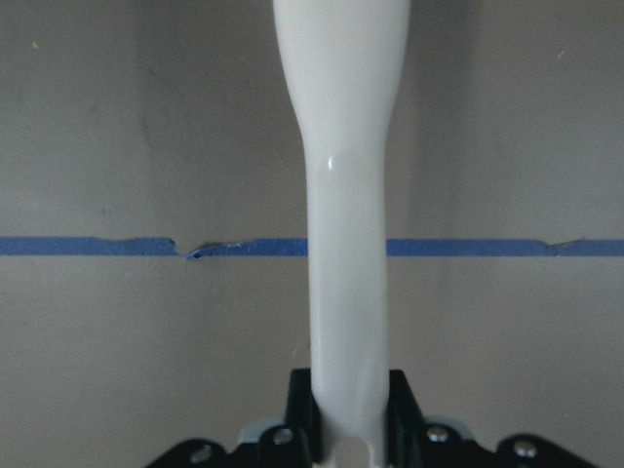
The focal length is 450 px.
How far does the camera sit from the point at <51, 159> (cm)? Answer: 20.4cm
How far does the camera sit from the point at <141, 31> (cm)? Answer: 18.6cm
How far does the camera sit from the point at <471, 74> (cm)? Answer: 20.1cm
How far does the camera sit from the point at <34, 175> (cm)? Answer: 20.6cm
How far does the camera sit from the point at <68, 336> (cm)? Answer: 24.0cm
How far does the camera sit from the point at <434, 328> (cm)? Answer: 25.2cm
